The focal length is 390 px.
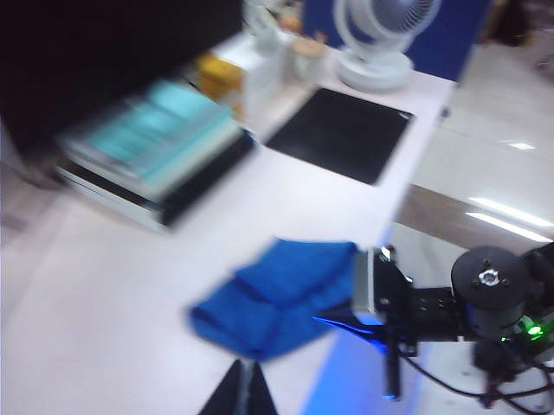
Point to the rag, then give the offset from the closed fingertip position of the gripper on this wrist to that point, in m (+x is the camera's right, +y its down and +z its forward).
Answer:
[277,294], offset (-0.001, 0.085, 0.464)

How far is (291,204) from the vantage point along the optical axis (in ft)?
2.408

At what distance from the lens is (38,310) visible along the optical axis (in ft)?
1.787

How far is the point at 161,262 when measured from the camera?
618 millimetres

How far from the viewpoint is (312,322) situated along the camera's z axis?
554mm

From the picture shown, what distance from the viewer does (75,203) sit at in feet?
2.272

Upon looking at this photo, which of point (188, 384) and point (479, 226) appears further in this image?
point (479, 226)

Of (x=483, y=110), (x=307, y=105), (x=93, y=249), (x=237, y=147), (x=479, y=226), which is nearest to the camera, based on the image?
(x=93, y=249)

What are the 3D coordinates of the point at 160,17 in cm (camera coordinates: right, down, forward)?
(-19.4, -29.9, 61.8)

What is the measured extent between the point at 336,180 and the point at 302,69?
1.298 ft

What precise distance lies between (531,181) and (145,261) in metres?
2.208

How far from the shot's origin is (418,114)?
0.991 metres

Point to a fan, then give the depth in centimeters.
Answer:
(376, 43), 100.3 centimeters

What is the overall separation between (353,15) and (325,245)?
1.930 feet

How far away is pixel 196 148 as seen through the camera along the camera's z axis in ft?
2.334

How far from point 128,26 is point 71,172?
272 mm

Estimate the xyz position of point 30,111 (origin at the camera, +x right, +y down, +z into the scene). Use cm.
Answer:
(-30.5, -11.7, 47.4)

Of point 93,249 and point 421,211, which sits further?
point 421,211

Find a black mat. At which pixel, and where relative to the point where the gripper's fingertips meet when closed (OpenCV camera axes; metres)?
(342,130), offset (0.144, -0.221, 0.821)

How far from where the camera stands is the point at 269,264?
588mm
